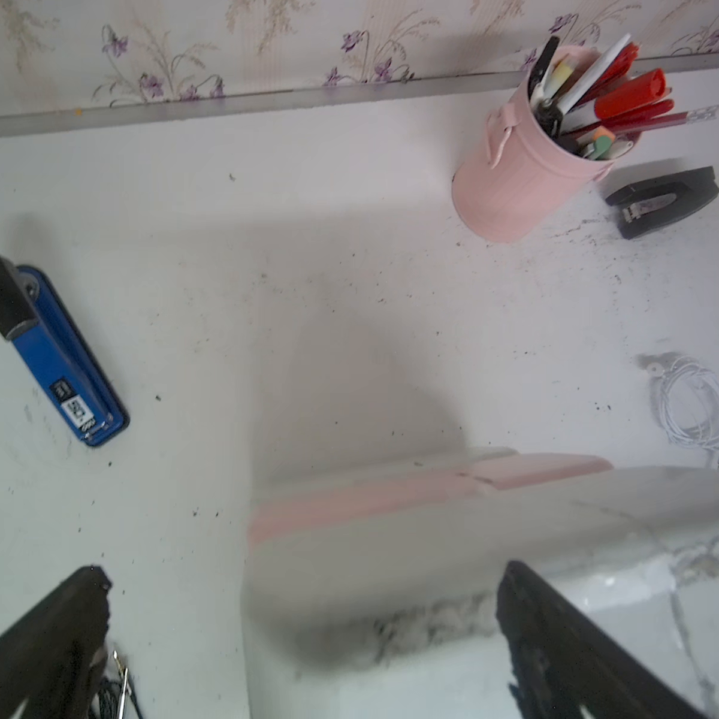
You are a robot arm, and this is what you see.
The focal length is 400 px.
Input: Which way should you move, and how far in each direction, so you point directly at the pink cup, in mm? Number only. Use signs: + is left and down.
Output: [-170, -61]
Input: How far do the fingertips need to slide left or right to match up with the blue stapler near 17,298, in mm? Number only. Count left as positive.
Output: 202
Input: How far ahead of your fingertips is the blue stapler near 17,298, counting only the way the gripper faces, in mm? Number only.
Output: 209
